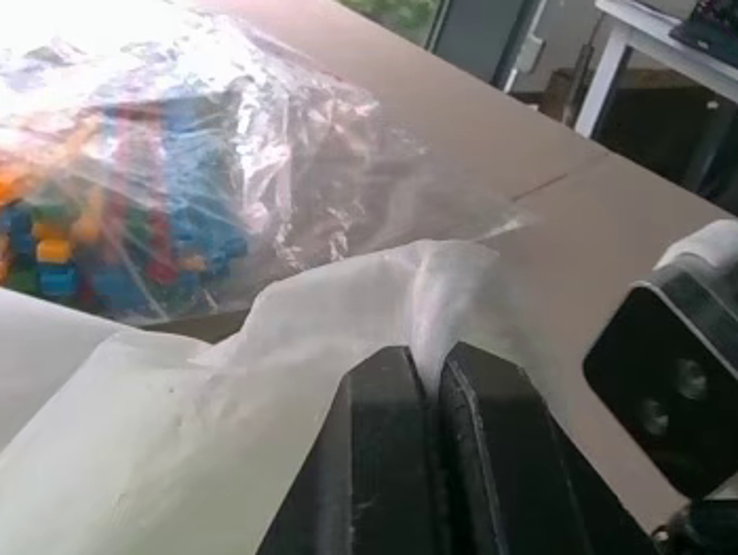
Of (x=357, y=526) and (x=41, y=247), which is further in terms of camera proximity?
(x=41, y=247)

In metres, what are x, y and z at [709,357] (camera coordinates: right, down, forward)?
(0.053, 0.013, 0.128)

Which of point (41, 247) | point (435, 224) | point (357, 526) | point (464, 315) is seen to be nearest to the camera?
point (357, 526)

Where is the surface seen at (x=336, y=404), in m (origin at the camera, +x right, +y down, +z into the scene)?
(-0.003, 0.012, 0.078)

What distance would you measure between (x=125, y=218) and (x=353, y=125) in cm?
17.6

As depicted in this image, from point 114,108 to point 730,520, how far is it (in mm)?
284

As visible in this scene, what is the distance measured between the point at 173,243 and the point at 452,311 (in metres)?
0.20

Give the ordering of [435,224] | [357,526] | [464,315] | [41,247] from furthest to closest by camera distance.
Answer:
[435,224]
[41,247]
[464,315]
[357,526]

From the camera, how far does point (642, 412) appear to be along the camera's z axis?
0.14 metres

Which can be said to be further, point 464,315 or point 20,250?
point 20,250

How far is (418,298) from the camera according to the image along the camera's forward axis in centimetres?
11.7

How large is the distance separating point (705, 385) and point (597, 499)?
7.1 cm

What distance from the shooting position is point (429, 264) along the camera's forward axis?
12.5 centimetres

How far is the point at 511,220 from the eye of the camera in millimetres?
434

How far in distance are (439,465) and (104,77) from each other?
0.32 metres

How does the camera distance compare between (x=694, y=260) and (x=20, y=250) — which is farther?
(x=20, y=250)

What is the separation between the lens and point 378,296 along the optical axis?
119 millimetres

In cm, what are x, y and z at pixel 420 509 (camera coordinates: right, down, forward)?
(0.4, 1.8, 6.5)

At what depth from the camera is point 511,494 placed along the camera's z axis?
0.214 ft

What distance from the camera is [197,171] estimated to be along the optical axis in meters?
0.34

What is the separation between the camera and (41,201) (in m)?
0.27

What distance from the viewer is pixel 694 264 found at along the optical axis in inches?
5.40

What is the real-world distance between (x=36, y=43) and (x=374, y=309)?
0.938 feet
